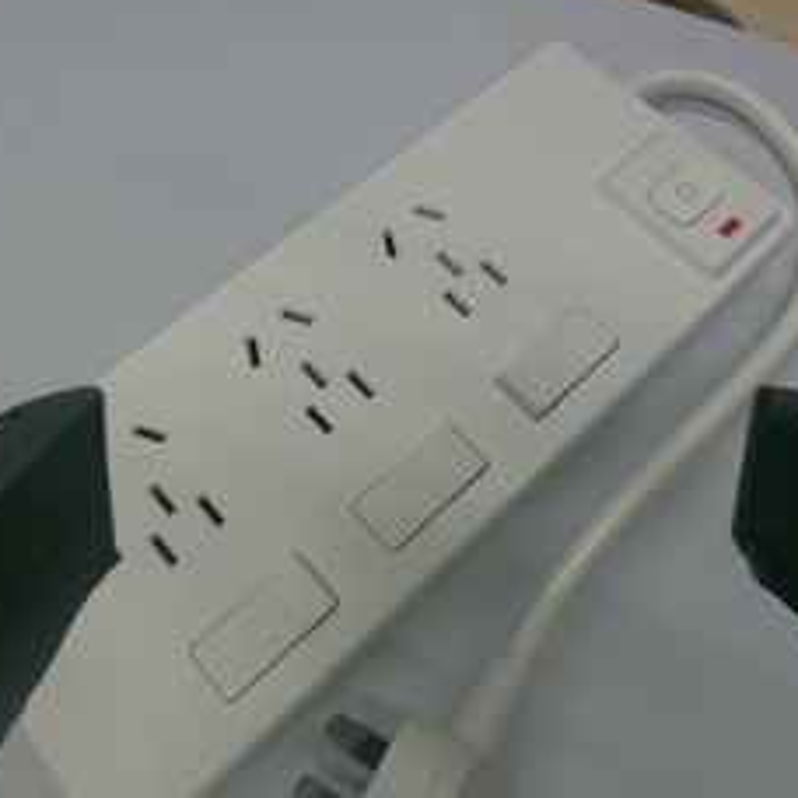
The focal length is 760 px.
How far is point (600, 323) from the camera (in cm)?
17.8
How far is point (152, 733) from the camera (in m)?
0.148
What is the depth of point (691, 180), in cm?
19.1
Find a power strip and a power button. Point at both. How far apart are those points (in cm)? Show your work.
Power strip: pixel (365, 393), depth ≈ 17.4 cm
Power button: pixel (691, 190), depth ≈ 19.0 cm
Gap across the image ≈ 9.7 cm
Depth gap = 19.0 − 17.4 = 1.6 cm
Distance = √(gap across the image² + depth gap²) = √(9.7² + 1.6²) = 9.8 cm
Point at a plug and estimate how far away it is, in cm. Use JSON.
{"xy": [421, 764], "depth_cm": 13.8}
